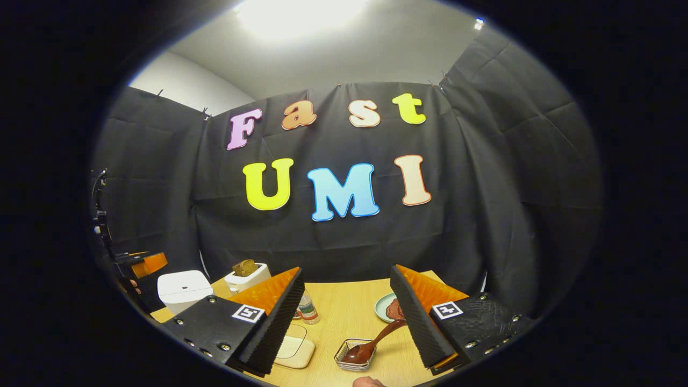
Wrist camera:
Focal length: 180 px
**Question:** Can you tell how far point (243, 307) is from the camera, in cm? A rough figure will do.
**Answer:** 6 cm

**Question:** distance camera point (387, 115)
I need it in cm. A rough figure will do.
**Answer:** 96 cm

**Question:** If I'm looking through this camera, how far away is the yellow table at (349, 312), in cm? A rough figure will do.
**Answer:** 49 cm

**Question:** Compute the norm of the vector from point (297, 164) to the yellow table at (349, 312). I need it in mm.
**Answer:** 878 mm

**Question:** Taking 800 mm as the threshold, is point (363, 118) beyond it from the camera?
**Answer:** Yes

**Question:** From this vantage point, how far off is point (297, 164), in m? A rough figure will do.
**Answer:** 0.96 m

